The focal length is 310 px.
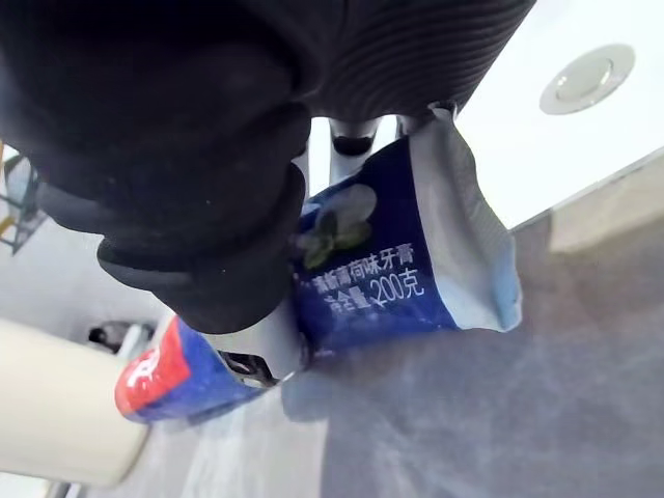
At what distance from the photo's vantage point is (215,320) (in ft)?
0.294

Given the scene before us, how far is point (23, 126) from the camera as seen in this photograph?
0.051 m

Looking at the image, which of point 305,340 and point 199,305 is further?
point 305,340

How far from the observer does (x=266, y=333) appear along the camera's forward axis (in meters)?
0.099

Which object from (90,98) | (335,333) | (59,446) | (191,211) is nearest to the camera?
(90,98)

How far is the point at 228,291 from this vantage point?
0.263ft

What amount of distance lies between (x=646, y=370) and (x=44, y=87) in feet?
0.437

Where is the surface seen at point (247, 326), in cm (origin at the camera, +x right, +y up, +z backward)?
(-2.3, -1.9, -9.3)

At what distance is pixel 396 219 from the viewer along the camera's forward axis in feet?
0.304

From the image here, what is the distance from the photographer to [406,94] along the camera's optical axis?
0.242 ft

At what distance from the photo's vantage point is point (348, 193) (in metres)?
0.105

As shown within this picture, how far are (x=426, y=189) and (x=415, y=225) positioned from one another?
0.011 meters

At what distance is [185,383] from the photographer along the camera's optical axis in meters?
0.151

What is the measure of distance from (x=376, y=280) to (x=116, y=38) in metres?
0.081

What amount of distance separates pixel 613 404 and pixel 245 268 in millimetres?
99

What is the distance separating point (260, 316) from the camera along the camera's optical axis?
0.093 meters

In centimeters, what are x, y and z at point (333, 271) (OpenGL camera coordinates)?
(0.3, -0.3, -10.3)

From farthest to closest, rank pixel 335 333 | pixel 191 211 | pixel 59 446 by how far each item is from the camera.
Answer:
1. pixel 59 446
2. pixel 335 333
3. pixel 191 211

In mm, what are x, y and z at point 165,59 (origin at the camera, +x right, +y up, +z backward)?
(-20, 26, -40)

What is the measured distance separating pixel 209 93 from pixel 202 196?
20 mm

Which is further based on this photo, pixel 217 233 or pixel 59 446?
pixel 59 446

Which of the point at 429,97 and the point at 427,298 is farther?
the point at 427,298

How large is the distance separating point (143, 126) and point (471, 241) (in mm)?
83
